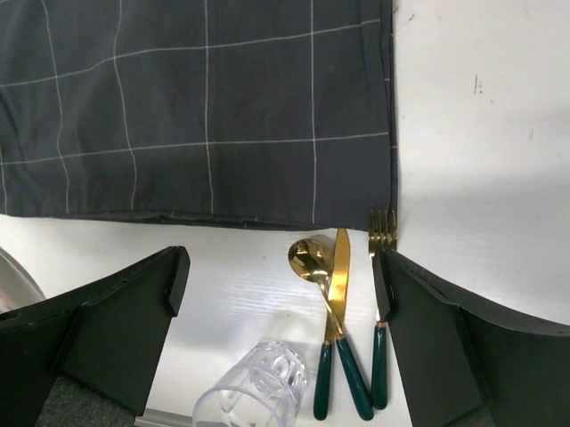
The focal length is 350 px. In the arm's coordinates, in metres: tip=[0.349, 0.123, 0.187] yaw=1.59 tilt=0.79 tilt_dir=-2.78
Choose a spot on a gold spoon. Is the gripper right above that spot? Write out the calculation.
Gold spoon: at (312, 261)
Where the gripper would land: (347, 209)
Offset right in the image ≈ -0.032 m
Offset up in the image ≈ -0.048 m
Image right, in the arm's axes = (cos(yaw), sin(yaw)) = (cos(1.59), sin(1.59)) = (-0.019, 1.000)
Image up, in the arm's axes = (-sin(yaw), cos(yaw)) = (-1.000, -0.019)
Move = offset right × image right + offset up × image up = -0.032 × (-0.019, 1.000) + (-0.048) × (-1.000, -0.019) = (0.049, -0.031) m
Goal = tip + move = (0.349, 0.123) + (0.049, -0.031) = (0.398, 0.092) m
Length of the move = √(0.049² + (-0.031)²) = 0.058 m
Lined up (within 0.02 m)? 0.058 ≥ 0.02, so no
